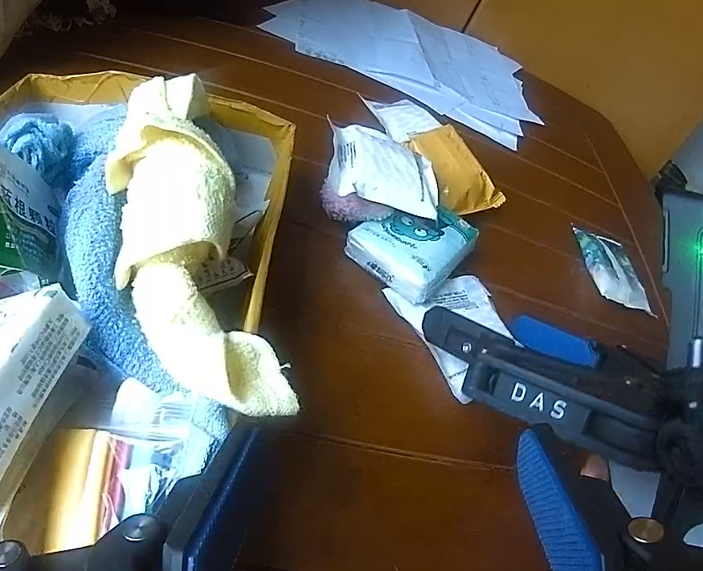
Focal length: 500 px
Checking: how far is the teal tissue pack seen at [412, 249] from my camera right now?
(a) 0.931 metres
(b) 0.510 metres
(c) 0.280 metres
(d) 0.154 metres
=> (c)
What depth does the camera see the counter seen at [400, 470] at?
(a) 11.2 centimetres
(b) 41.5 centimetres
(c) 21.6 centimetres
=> (c)
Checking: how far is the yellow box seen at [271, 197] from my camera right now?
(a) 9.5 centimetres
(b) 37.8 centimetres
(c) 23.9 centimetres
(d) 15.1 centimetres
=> (c)
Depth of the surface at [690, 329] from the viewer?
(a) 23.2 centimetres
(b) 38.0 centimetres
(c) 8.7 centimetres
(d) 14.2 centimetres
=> (d)
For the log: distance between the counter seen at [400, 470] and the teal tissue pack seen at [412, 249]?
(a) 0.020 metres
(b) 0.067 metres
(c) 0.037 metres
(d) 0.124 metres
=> (d)
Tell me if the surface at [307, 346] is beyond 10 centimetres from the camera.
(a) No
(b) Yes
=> (b)
